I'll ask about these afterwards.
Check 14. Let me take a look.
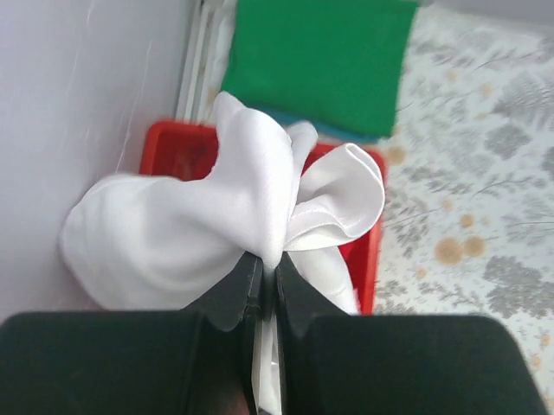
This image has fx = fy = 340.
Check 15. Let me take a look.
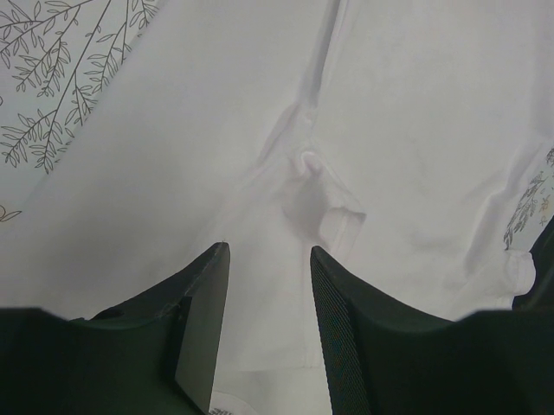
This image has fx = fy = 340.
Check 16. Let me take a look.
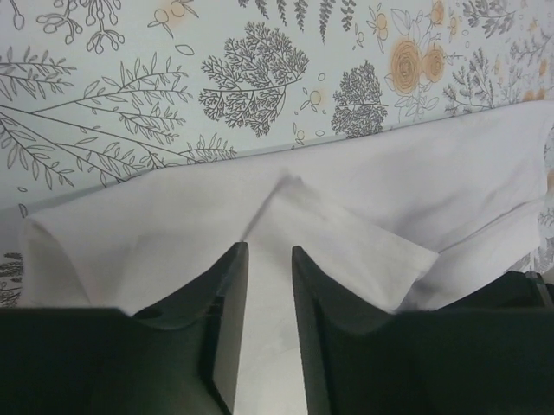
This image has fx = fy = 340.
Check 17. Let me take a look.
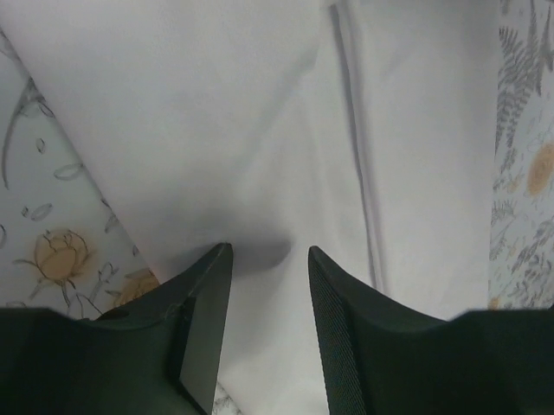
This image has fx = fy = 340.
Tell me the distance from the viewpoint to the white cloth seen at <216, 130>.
Somewhere near 134mm.
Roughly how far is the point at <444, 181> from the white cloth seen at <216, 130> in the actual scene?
Best guess: 153mm.
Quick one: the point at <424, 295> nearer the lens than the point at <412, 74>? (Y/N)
N
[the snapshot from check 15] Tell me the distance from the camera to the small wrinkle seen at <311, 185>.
Approximately 234mm.
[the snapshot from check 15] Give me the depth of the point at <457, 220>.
293mm, roughly.
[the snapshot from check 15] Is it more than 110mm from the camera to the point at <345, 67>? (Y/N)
Y
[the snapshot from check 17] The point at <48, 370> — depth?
It's 35mm away.
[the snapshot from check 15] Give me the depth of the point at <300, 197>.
233mm or so.
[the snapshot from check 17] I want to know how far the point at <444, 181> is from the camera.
The point at <444, 181> sits about 213mm away.
